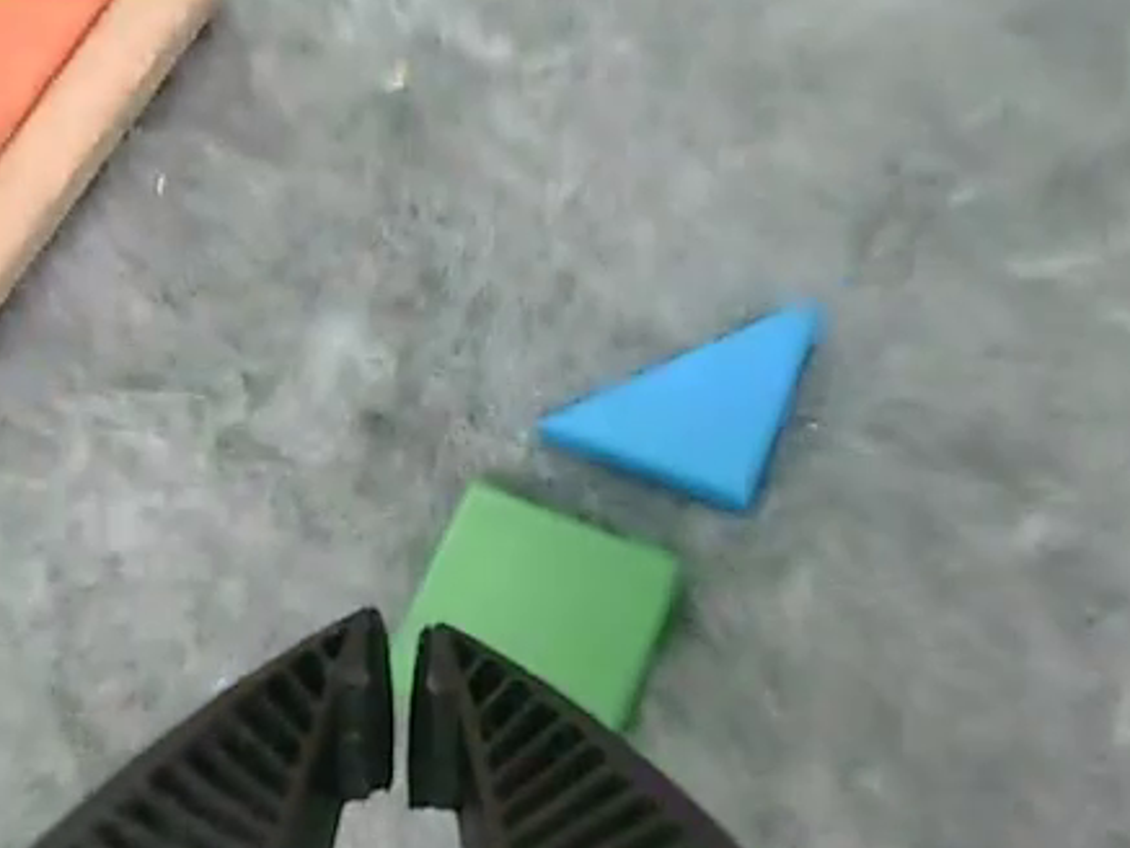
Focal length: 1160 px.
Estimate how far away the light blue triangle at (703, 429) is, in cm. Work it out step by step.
Actual span ≈ 2.5 cm
Edge pixels: (673, 361), (739, 510)
Span in pixels = √((739 - 673)² + (510 - 361)²) = 163 px
Distance from the camera = focal length × actual span / span in pixels = 1160 × 2.5 / 163 = 17.8 cm
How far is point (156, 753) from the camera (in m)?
0.103
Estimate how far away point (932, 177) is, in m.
0.191
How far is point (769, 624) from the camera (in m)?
0.192
